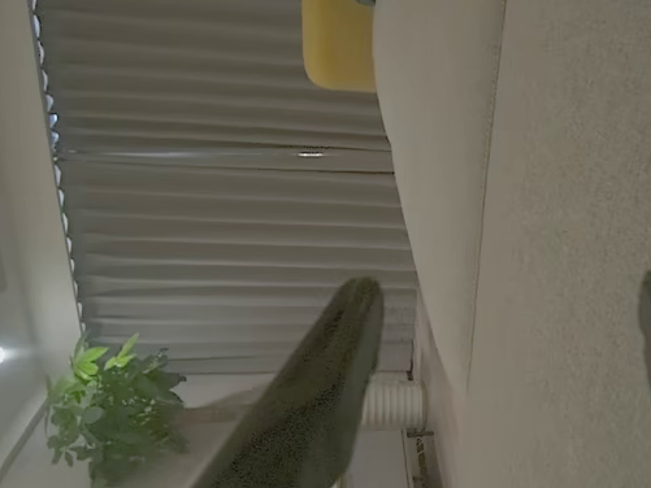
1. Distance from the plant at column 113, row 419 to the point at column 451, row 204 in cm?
Around 327 cm.
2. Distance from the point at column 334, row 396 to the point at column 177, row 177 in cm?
Around 413 cm.
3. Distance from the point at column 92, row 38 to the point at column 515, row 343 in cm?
Around 391 cm.
